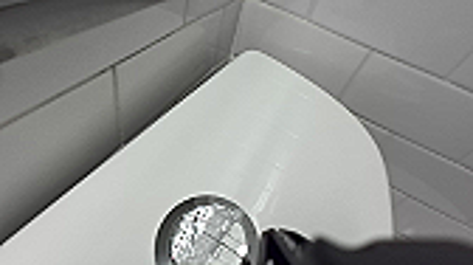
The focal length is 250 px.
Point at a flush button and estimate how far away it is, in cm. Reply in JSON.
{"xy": [206, 232], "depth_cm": 15.6}
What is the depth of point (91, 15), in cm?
13.2
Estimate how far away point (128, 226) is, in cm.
15.2
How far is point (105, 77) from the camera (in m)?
0.167
